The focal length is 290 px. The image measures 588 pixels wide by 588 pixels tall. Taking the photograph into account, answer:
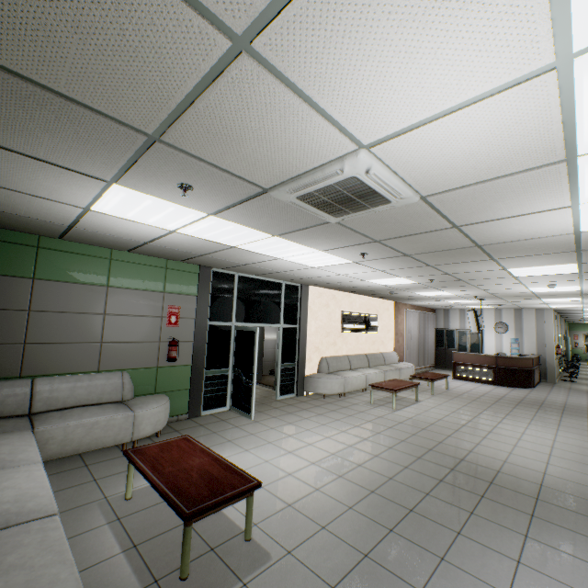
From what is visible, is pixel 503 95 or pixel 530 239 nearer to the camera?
pixel 503 95

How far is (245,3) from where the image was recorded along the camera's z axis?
111cm

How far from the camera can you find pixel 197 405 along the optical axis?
6.36 metres

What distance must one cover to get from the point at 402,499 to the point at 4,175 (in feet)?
17.8

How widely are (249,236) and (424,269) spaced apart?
12.1 ft

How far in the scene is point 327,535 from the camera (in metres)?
2.95

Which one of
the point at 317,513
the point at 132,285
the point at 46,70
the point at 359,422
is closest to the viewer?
the point at 46,70

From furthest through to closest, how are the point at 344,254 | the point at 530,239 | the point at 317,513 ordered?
the point at 344,254 → the point at 530,239 → the point at 317,513

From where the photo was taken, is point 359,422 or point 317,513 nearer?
point 317,513

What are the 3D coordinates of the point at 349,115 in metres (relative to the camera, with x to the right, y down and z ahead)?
(0.32, -1.02, 1.68)

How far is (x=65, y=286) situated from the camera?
484 cm

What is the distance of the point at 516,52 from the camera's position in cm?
126

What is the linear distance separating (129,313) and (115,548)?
12.3 feet

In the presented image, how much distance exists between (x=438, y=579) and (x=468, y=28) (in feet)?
12.3

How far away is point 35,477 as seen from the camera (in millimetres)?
2650

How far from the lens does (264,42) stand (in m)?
1.27

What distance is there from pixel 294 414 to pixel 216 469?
3920 mm

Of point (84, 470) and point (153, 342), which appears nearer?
point (84, 470)

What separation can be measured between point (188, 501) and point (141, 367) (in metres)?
3.69

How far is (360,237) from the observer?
3.96 m

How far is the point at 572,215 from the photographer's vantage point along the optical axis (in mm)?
2955

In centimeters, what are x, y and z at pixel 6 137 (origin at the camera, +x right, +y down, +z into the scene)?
(-200, -109, 204)

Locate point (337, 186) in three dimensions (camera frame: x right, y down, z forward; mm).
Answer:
(358, -886, 2414)
